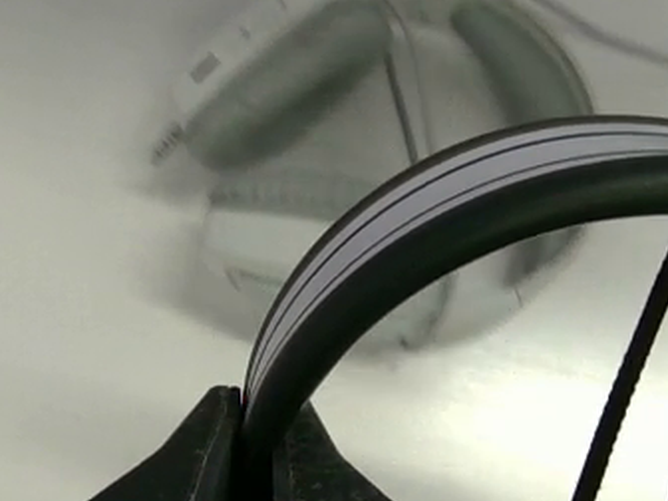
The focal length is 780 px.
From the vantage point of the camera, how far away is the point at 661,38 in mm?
457

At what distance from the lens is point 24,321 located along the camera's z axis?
40.1 cm

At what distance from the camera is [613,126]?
11.3 centimetres

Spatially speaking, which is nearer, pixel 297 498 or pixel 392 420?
pixel 297 498

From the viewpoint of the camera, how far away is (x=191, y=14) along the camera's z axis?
0.456m

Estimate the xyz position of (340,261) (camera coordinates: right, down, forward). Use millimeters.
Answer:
(1, 2, 113)

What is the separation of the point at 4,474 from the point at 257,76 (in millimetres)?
233

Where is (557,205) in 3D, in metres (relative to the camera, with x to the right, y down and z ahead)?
(0.028, -0.006, 0.102)

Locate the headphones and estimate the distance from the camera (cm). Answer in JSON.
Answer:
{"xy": [505, 183], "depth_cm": 10.5}

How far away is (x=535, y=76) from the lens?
0.414 metres

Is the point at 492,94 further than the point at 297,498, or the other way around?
the point at 492,94

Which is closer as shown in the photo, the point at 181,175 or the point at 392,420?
the point at 392,420

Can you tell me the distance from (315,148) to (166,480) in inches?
13.52

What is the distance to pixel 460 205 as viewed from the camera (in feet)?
0.344

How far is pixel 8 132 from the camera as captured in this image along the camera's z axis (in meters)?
0.433

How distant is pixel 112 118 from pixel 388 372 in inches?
8.19

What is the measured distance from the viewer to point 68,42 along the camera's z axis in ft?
1.477

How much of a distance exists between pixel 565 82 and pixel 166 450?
1.140ft
